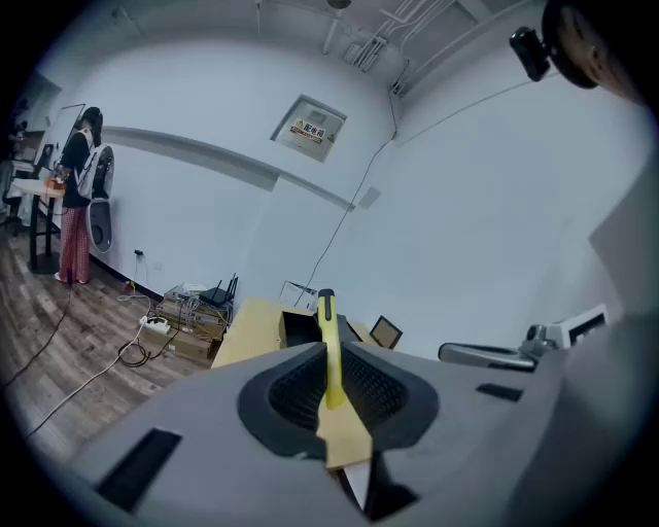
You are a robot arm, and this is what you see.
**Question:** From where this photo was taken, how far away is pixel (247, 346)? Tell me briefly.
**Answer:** The depth is 333 millimeters.

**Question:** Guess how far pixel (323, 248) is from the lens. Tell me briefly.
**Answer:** It's 1255 millimeters away.

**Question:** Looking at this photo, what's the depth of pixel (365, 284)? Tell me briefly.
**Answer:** About 912 millimeters from the camera.

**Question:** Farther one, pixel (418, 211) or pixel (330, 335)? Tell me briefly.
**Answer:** Pixel (418, 211) is more distant.

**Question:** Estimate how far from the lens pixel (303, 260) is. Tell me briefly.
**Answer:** 1226 millimeters or so.

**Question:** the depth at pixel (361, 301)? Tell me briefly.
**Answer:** Maybe 887 millimeters.

